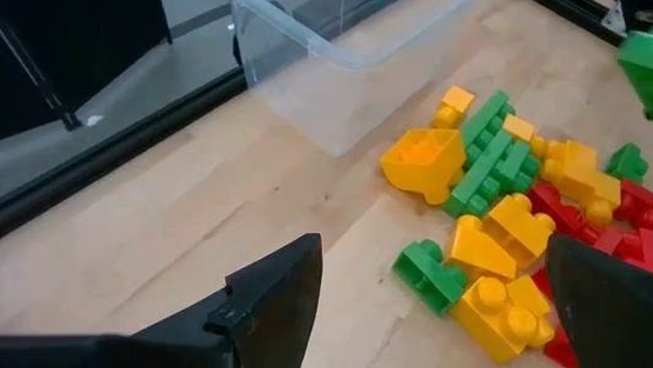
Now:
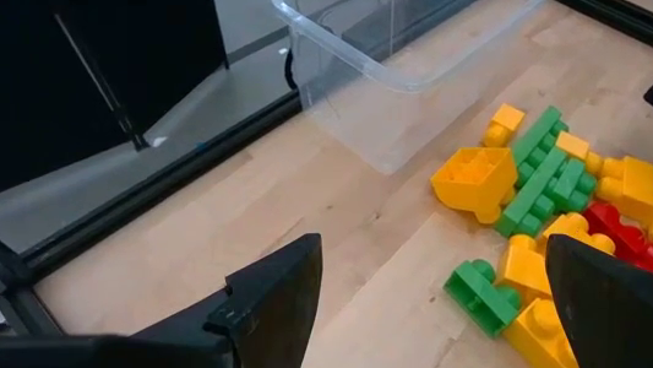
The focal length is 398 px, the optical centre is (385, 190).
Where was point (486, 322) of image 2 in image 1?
[434, 300]
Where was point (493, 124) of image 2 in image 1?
[442, 105]
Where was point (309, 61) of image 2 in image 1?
[254, 37]
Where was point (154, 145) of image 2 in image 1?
[88, 124]
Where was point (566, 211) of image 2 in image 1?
[511, 192]
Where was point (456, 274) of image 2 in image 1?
[404, 254]
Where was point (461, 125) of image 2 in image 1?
[411, 107]
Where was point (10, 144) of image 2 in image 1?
out of view
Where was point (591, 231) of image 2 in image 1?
[533, 211]
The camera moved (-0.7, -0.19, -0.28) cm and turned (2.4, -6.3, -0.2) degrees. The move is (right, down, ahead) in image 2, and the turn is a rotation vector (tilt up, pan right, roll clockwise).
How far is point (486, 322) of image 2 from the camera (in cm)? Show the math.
Match in image 1: (434, 300)
Lens distortion: small
Without the rotation = (434, 300) rotated by (-2.4, 6.3, 0.2) degrees = (480, 321)
Disparity in x = 480 - 486 = -6 px, too small to triangulate
Estimated depth ≈ 34.7 cm
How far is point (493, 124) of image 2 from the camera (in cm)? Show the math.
Match in image 1: (442, 105)
Lens distortion: small
Without the rotation = (442, 105) rotated by (-2.4, 6.3, 0.2) degrees = (487, 121)
Disparity in x = 487 - 493 = -6 px, too small to triangulate
Estimated depth ≈ 47.3 cm
